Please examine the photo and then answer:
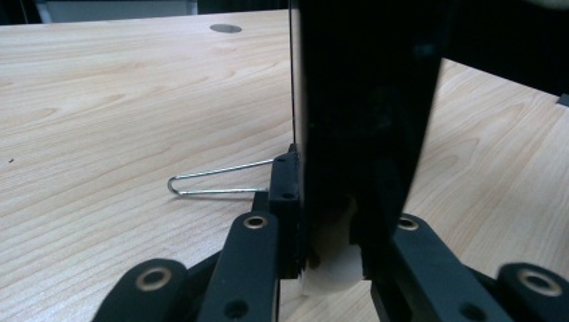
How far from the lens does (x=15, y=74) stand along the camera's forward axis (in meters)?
0.257

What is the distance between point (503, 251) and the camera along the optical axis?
0.166 meters

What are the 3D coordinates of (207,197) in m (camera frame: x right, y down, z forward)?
(-0.045, 0.022, 0.171)

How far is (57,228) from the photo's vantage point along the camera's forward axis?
14.3cm

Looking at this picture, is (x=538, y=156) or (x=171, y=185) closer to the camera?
(x=171, y=185)

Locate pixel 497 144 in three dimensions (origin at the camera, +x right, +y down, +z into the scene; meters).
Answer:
(0.198, -0.015, 0.268)

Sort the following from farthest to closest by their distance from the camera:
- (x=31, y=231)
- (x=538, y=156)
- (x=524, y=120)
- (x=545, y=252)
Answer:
1. (x=524, y=120)
2. (x=538, y=156)
3. (x=545, y=252)
4. (x=31, y=231)

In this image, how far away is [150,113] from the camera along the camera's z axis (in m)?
0.236

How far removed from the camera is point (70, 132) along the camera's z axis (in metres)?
0.204

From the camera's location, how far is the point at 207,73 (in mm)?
311

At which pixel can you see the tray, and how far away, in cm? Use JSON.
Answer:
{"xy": [363, 101], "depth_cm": 4.4}

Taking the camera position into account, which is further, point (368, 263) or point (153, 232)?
point (153, 232)

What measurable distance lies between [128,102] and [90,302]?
0.174 m

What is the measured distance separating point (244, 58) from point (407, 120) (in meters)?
0.346

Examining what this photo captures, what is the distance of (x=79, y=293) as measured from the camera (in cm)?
12.0

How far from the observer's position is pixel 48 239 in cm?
13.8

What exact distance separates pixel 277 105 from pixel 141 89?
0.126 m

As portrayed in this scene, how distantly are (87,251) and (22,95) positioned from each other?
0.590 ft
